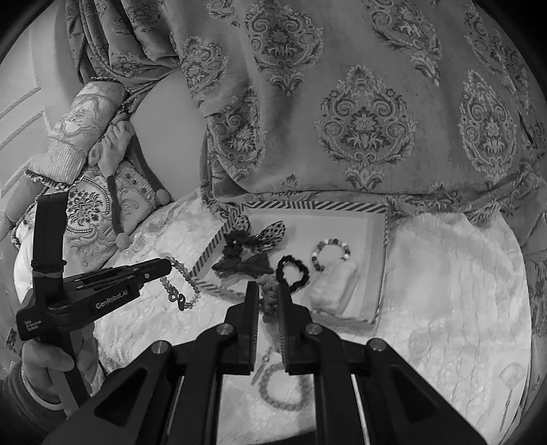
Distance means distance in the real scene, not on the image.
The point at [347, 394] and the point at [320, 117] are 45.5 cm apart.
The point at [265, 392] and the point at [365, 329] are 15.1 cm apart.
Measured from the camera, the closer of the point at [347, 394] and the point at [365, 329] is the point at [347, 394].
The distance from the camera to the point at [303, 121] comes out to 40.5 cm.
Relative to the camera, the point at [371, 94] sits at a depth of 30.5 cm.
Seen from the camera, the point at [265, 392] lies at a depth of 20.8 cm.
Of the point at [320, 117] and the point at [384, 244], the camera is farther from the point at [320, 117].
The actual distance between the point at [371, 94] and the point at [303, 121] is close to 16.1 cm.
